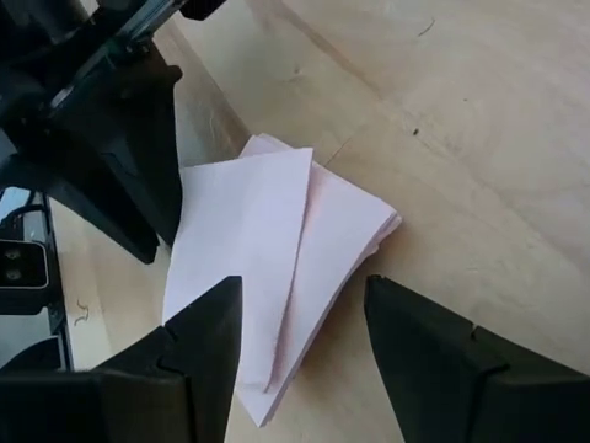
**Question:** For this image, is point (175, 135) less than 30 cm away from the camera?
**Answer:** Yep.

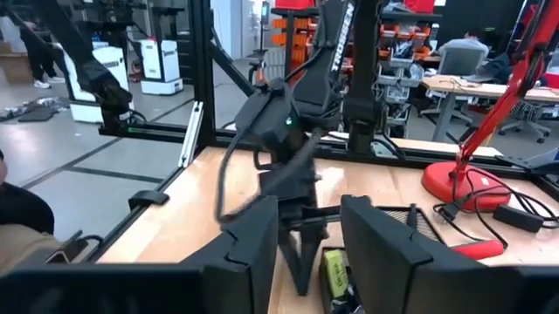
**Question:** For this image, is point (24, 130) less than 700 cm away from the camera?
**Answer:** Yep.

